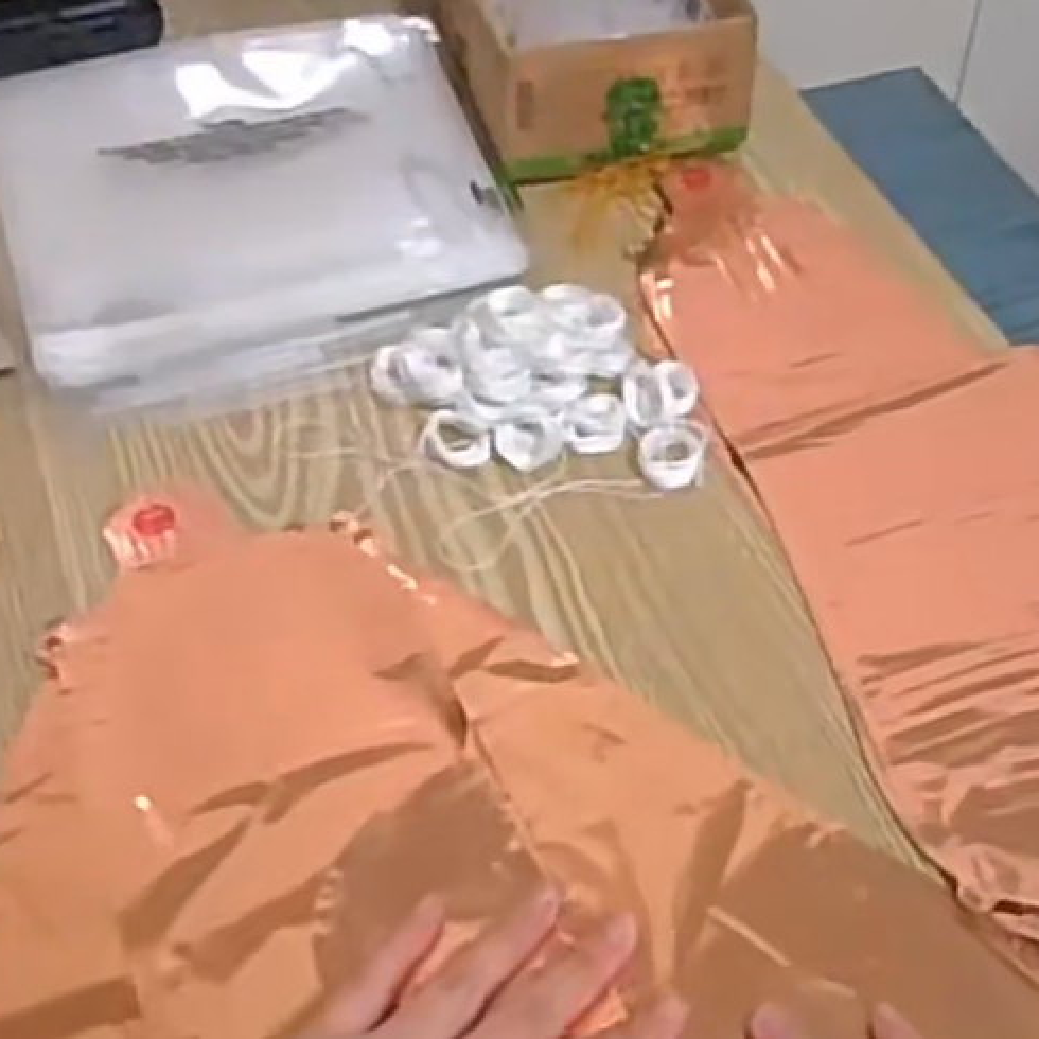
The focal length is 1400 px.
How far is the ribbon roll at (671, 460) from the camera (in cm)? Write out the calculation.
Edge pixels: (636, 455), (705, 455)
Actual size ≈ 2.7 cm
Size in pixels = 705 - 636 = 69 px
Distance from the camera = focal length · actual size / size in pixels = 1400 · 2.7 / 69 = 54.8 cm
